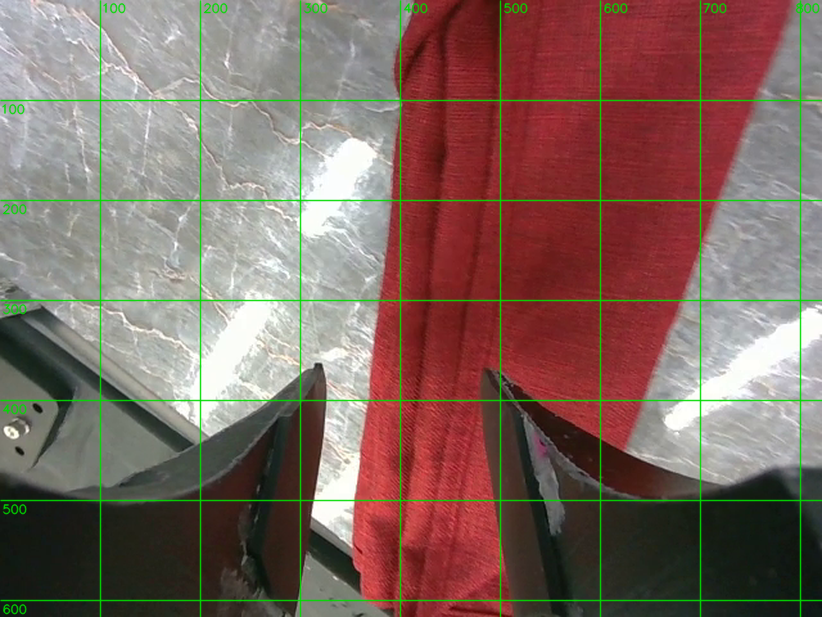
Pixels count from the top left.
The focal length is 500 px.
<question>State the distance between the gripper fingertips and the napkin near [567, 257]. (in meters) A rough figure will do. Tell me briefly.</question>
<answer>0.06 metres in a straight line.</answer>
